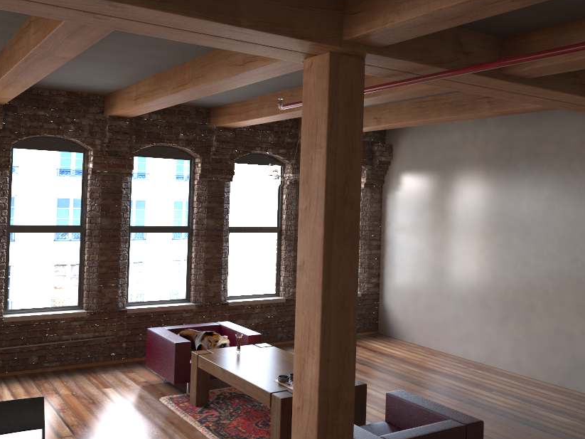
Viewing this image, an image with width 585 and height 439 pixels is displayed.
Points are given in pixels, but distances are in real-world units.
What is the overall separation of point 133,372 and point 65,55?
4497mm

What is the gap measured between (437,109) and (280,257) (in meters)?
3.60

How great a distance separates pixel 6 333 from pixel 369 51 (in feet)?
18.7

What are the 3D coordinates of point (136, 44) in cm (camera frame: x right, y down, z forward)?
(-129, -144, 514)

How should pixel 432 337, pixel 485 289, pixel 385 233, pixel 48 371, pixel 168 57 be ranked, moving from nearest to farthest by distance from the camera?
1. pixel 168 57
2. pixel 48 371
3. pixel 485 289
4. pixel 432 337
5. pixel 385 233

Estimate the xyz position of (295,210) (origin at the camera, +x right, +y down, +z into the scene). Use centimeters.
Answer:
(4, -13, 954)

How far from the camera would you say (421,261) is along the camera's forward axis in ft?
31.9

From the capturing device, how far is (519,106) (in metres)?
6.17

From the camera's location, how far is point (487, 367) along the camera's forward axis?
8.53 meters

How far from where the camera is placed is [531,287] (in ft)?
26.5

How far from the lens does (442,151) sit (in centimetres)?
936

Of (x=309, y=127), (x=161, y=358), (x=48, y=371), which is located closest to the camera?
(x=309, y=127)

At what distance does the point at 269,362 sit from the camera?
6251 millimetres

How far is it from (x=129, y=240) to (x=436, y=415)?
4933 mm

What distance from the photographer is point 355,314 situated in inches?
161

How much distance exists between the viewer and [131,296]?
8379 millimetres

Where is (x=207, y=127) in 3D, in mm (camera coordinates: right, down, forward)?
(-1176, -1275, 8632)

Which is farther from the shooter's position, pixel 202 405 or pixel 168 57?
pixel 202 405

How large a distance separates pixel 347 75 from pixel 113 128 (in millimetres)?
4569

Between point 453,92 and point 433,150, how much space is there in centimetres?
267

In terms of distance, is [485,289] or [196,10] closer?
[196,10]

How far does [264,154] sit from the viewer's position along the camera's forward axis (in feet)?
30.6

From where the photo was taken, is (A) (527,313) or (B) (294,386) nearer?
(B) (294,386)
